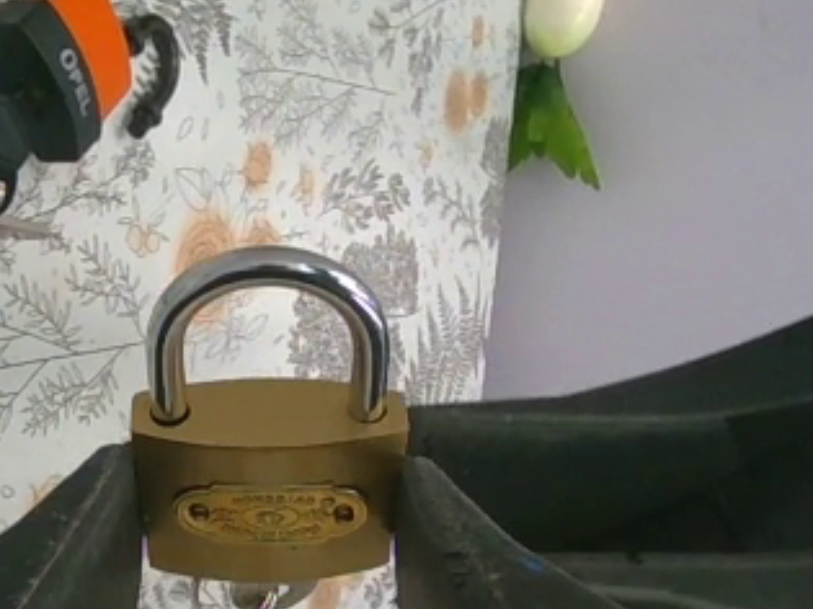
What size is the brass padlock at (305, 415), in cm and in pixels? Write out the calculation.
Physical size ~ 3.7 cm
Edge pixels: (132, 415), (406, 415)
Size in the image = 406 - 132 = 274 px
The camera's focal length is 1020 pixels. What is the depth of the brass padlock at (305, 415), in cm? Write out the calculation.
Depth = focal length * physical size / size in the image = 1020 * 3.7 / 274 = 13.8 cm
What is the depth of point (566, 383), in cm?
74.8
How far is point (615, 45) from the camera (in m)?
0.719
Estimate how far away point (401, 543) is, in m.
0.106
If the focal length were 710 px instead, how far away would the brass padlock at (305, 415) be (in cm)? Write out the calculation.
Depth = focal length * physical size / size in the image = 710 * 3.7 / 274 = 9.6 cm
